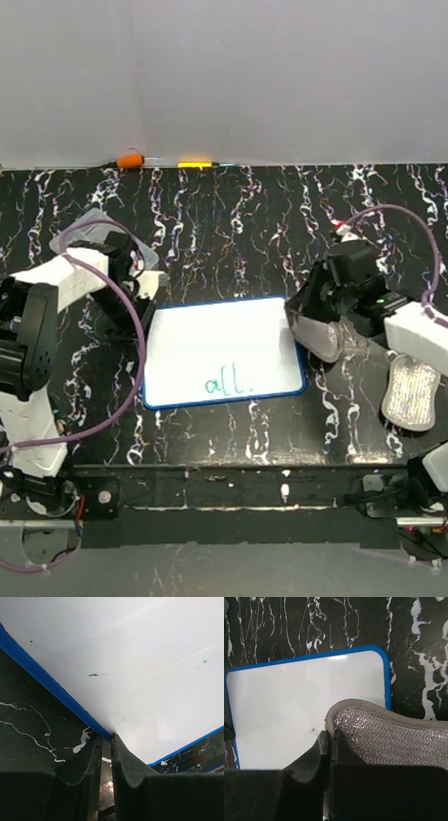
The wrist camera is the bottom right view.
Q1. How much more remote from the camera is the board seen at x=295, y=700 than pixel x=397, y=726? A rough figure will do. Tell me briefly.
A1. The front-to-back separation from pixel x=397, y=726 back to the board seen at x=295, y=700 is 13 centimetres.

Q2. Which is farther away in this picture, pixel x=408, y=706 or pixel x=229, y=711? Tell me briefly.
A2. When pixel x=408, y=706 and pixel x=229, y=711 are compared by camera distance, the farther is pixel x=229, y=711.

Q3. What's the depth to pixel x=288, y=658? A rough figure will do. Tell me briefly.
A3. From the viewpoint of this photo, pixel x=288, y=658 is 27 centimetres away.

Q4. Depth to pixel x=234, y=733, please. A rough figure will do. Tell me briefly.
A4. From the lens, pixel x=234, y=733 is about 37 centimetres away.

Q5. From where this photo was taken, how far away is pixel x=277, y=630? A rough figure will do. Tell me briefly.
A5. Pixel x=277, y=630 appears at a camera distance of 28 centimetres.

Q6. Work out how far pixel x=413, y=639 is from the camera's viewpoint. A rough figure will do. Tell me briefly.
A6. The distance between the lens and pixel x=413, y=639 is 18 centimetres.

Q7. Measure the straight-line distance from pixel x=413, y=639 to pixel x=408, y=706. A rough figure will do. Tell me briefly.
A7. The straight-line distance between pixel x=413, y=639 and pixel x=408, y=706 is 6 centimetres.

